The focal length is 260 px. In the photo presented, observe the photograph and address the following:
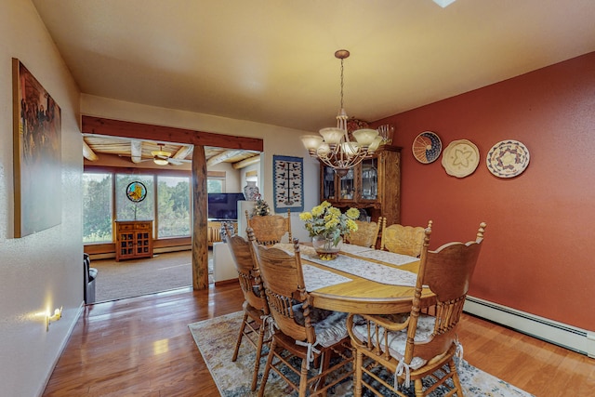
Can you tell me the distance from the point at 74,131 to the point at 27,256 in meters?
1.81

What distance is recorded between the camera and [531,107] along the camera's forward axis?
2.54 meters

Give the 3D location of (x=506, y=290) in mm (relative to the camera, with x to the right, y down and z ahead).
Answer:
(2173, 958, 2697)

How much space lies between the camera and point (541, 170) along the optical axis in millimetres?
2486

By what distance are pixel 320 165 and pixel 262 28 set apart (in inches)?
118

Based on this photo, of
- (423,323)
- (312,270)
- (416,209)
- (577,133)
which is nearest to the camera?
(423,323)

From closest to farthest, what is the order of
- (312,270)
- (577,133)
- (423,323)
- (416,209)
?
(423,323) → (312,270) → (577,133) → (416,209)

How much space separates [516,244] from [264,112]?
3.41 meters

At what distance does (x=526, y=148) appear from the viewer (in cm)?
257

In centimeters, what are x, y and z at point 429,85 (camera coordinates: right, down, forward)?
(145, -124, 283)

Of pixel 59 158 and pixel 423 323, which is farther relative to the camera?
pixel 59 158

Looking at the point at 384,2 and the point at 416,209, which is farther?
the point at 416,209

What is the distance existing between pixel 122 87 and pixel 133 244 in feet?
14.5

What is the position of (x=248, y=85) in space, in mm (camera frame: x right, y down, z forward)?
(-534, -1241, 2834)

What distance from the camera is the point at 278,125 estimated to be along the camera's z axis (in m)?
4.47

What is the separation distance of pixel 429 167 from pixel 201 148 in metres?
3.19

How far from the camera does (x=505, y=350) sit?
2271mm

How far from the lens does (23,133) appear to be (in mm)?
1410

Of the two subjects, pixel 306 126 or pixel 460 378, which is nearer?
pixel 460 378

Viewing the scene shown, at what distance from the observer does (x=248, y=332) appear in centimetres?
243

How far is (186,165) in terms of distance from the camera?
702 centimetres

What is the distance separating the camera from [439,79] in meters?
2.70

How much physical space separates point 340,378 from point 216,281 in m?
2.75
